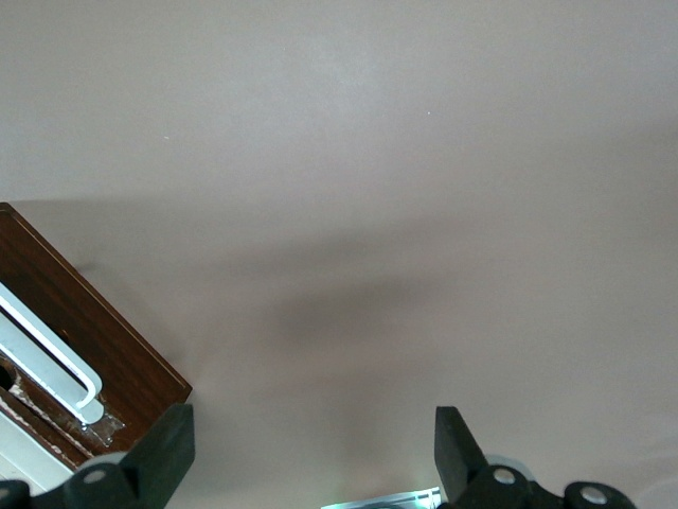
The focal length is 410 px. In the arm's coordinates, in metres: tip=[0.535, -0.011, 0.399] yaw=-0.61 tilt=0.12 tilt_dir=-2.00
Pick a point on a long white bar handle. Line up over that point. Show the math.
Long white bar handle: pixel (19, 347)
Going straight down, the gripper lands at: (324, 213)
Gap right in the image ≈ -0.306 m
Gap up in the image ≈ -0.100 m
Image right, in the arm's axes = (cos(yaw), sin(yaw)) = (cos(-0.61), sin(-0.61)) = (0.820, -0.573)
Image up, in the arm's axes = (-sin(yaw), cos(yaw)) = (0.573, 0.820)
Move = gap right × image right + gap up × image up = -0.306 × (0.820, -0.573) + (-0.100) × (0.573, 0.820) = (-0.308, 0.093) m
New position = tip + move = (0.535, -0.011) + (-0.308, 0.093) = (0.227, 0.082) m
Length of the move = √((-0.308)² + 0.093²) = 0.322 m
Lined up already (within 0.02 m)? 0.322 ≥ 0.02, so no
